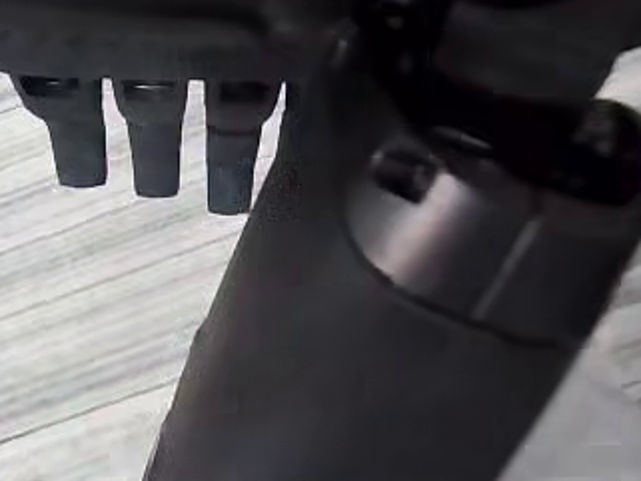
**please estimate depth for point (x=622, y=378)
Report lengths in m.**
approx. 0.628 m

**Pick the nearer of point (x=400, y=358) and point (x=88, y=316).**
point (x=400, y=358)

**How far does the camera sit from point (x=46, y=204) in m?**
approx. 0.596 m

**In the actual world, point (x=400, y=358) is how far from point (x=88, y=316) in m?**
approx. 0.582 m

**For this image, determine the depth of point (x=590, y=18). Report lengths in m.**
approx. 0.065 m

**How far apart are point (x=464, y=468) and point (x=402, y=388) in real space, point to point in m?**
approx. 0.020 m

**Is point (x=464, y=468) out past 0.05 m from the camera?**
yes

